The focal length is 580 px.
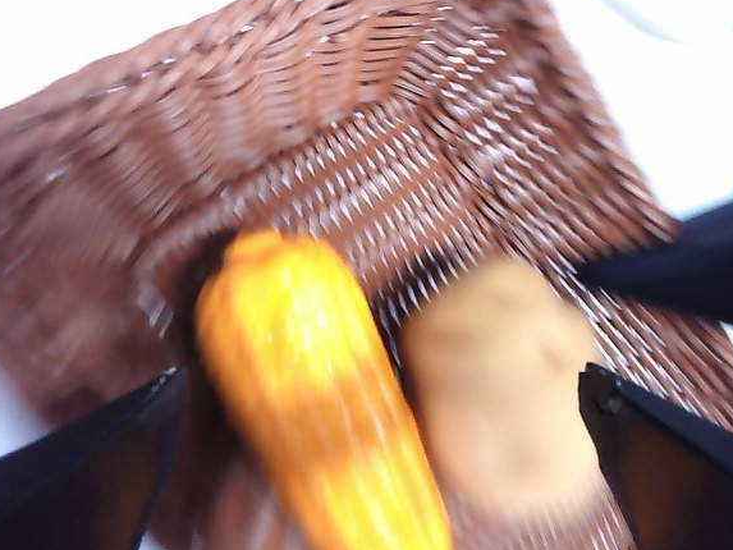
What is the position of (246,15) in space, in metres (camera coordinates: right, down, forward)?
(-0.035, -0.076, 0.172)

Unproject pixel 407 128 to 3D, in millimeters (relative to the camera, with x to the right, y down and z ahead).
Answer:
(17, -63, 246)

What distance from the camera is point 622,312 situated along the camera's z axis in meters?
0.244

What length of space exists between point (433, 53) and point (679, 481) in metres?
0.191

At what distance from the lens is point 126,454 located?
87 mm

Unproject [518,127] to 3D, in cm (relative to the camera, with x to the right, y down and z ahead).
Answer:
(6.3, -6.1, 23.7)

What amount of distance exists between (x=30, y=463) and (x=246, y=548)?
0.039 m

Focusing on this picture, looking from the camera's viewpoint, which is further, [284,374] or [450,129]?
[450,129]

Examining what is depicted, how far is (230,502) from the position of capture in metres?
0.091

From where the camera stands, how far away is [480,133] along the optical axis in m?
0.244

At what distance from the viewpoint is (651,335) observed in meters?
0.242

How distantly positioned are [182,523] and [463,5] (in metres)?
0.205

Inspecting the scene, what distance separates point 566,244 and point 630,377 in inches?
2.54

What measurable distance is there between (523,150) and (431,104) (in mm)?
44

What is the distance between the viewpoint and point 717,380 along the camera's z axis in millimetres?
233

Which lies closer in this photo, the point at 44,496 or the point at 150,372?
the point at 44,496

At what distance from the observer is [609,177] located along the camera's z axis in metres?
0.229

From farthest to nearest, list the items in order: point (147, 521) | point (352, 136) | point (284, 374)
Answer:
point (352, 136), point (284, 374), point (147, 521)

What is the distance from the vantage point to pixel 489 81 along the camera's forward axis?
23.5 cm

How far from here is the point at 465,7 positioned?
8.62 inches

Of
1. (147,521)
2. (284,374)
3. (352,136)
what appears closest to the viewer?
(147,521)
